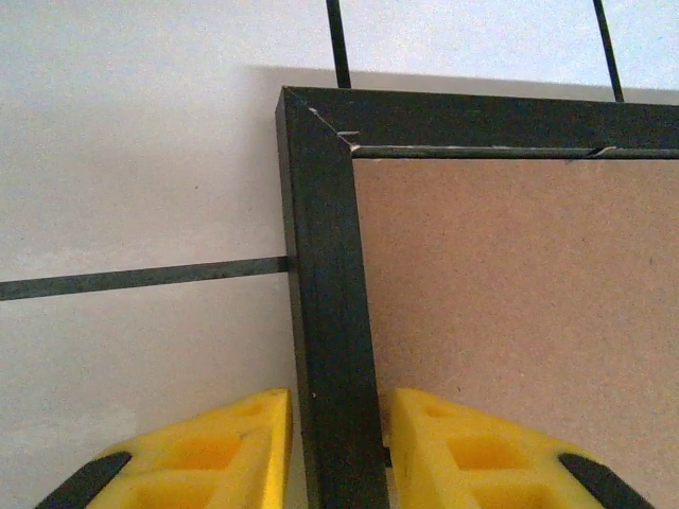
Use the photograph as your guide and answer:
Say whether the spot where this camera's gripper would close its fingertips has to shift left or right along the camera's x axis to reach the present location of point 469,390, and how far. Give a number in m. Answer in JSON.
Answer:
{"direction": "right", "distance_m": 0.032}

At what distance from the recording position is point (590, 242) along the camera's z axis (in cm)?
12.3

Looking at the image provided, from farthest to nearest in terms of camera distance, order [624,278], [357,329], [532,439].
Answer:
1. [624,278]
2. [357,329]
3. [532,439]

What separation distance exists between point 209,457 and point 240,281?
0.135 ft

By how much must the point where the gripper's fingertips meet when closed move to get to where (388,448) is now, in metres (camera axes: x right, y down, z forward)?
(0.010, 0.009, 0.002)

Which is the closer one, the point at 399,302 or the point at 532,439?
the point at 532,439

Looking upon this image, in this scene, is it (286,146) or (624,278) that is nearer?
(286,146)

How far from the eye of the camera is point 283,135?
0.101m

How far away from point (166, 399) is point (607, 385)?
4.64 inches

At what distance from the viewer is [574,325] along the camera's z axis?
0.388 feet

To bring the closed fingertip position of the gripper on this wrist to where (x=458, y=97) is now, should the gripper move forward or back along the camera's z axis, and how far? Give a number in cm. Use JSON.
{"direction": "forward", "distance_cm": 1.8}

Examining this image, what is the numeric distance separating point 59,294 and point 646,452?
159 millimetres

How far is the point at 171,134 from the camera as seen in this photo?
0.335ft

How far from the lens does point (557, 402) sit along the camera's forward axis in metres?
0.113

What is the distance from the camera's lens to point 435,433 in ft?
0.232

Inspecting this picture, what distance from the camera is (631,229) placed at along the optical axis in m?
0.128

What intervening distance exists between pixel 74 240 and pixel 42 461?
4.7cm

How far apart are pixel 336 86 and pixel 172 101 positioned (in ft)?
0.143

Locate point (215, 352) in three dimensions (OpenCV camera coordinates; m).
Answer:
(-0.028, 0.022, 0.097)

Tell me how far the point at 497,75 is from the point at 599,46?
0.047m

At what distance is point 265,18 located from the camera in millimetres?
113

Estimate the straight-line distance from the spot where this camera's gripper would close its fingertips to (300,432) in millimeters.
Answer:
14

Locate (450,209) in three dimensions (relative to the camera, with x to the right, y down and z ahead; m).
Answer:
(0.030, -0.013, 0.112)

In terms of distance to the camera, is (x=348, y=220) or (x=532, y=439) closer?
(x=532, y=439)

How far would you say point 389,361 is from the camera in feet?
0.334

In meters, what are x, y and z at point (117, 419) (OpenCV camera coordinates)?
(-0.048, 0.035, 0.090)

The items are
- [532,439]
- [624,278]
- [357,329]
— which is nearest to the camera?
[532,439]
